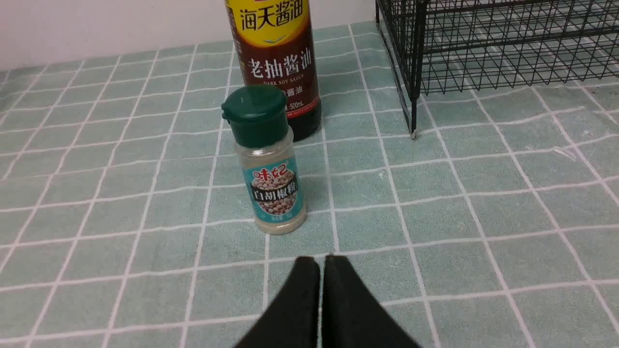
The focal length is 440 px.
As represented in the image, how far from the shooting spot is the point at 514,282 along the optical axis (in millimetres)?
259

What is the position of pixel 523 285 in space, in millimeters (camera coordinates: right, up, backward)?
(124, -63, -258)

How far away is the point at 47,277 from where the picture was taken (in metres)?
0.301

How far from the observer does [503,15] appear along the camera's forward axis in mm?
494

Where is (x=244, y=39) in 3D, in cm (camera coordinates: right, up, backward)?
(-5.0, 10.4, -32.4)

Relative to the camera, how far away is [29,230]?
33.8 cm

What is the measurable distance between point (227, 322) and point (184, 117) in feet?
0.778

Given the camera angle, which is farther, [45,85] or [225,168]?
[45,85]

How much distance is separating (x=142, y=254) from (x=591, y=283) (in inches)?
11.22

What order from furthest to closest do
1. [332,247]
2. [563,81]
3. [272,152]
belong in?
[563,81]
[332,247]
[272,152]

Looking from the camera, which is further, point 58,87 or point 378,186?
point 58,87

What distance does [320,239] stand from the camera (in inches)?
11.77

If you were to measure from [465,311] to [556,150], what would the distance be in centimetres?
16.7

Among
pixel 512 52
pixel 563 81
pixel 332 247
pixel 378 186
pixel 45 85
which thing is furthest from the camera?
pixel 45 85

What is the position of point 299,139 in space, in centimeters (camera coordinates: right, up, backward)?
(-1.1, 3.5, -38.3)

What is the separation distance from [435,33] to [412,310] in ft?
1.170

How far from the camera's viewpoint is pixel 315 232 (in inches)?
11.99

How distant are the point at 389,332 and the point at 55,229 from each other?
33.2cm

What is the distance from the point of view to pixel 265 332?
0.078 meters

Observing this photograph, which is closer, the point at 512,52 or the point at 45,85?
the point at 512,52

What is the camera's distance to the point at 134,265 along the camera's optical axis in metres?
0.300

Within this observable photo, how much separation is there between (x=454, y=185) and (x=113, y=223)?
258 millimetres

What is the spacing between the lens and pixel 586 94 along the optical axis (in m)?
0.388
